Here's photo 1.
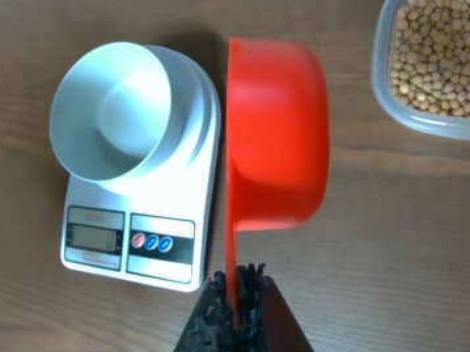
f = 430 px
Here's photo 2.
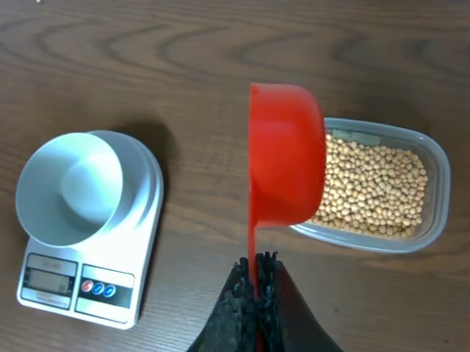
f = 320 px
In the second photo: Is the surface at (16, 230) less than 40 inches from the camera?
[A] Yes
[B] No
[A] Yes
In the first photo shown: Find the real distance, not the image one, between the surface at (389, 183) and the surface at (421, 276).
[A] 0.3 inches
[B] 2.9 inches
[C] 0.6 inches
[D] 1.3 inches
[B] 2.9 inches
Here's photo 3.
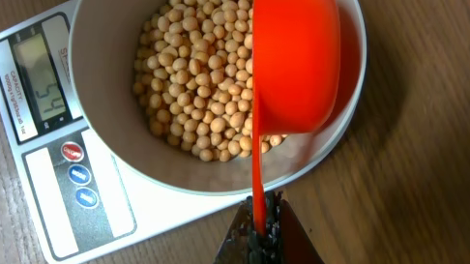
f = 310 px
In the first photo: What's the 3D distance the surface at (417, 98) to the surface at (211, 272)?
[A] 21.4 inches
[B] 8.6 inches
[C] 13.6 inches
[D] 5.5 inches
[B] 8.6 inches
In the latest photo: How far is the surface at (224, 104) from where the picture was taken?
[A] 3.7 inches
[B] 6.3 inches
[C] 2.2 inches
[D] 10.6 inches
[B] 6.3 inches
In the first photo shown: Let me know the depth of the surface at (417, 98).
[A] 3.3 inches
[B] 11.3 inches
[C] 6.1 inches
[B] 11.3 inches
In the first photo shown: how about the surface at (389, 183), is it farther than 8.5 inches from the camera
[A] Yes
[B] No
[A] Yes
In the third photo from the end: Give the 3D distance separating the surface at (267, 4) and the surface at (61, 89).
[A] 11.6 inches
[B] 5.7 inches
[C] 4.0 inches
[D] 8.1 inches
[D] 8.1 inches
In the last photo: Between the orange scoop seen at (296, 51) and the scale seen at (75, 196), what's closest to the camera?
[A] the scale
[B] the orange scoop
[B] the orange scoop
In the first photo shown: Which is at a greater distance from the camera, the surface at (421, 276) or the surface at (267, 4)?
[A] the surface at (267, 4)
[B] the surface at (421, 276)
[A] the surface at (267, 4)
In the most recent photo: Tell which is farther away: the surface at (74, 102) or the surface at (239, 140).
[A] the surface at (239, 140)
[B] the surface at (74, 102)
[B] the surface at (74, 102)
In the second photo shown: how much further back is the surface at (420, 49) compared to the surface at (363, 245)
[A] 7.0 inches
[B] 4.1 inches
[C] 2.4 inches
[B] 4.1 inches
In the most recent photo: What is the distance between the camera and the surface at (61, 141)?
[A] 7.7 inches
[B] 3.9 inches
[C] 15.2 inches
[A] 7.7 inches
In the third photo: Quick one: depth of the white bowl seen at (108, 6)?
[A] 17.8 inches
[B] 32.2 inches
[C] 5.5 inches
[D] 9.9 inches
[C] 5.5 inches
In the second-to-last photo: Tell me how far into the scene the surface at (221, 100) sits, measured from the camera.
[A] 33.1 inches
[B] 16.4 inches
[B] 16.4 inches
